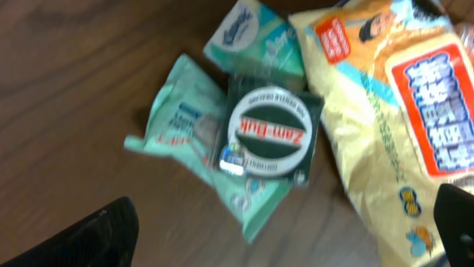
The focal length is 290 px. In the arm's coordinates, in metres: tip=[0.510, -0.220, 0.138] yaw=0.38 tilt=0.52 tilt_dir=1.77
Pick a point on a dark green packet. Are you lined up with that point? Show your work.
Dark green packet: pixel (268, 133)
Spot straight below the gripper: (264, 177)
Error right in the image ≈ 0.001 m
Error up in the image ≈ 0.027 m
Image right, in the arm's axes = (cos(yaw), sin(yaw)) = (cos(0.38), sin(0.38)) = (0.929, 0.371)
Image up, in the arm's axes = (-sin(yaw), cos(yaw)) = (-0.371, 0.929)
Move = error right × image right + error up × image up = 0.001 × (0.929, 0.371) + 0.027 × (-0.371, 0.929) = (-0.009, 0.025) m
Goal = tip + move = (0.510, -0.220) + (-0.009, 0.025) = (0.501, -0.195) m
Length of the move = √((-0.009)² + 0.025²) = 0.027 m
Lined up (within 0.02 m)? 0.027 ≥ 0.02, so no
